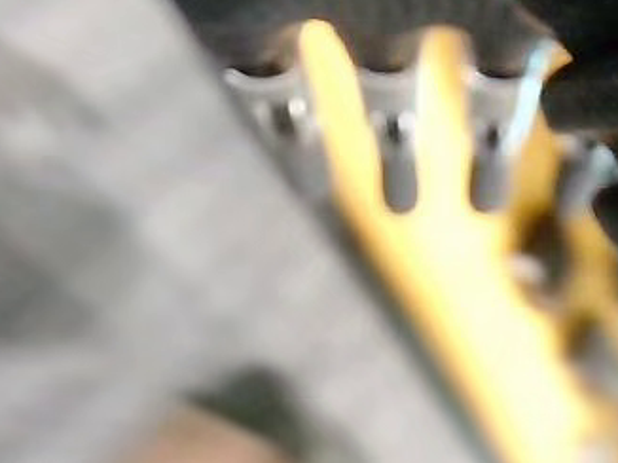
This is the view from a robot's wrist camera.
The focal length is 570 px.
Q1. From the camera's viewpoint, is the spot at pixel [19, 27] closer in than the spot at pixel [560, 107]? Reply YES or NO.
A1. NO

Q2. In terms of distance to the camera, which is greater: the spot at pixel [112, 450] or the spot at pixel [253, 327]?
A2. spot at pixel [253, 327]

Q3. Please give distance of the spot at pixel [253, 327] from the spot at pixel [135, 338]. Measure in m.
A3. 0.135

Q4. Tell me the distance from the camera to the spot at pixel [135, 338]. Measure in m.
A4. 0.621

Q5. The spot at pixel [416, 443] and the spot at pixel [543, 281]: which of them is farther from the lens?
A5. spot at pixel [416, 443]

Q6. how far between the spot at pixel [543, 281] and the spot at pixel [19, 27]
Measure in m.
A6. 0.608

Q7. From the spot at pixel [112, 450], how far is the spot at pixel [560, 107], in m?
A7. 0.628

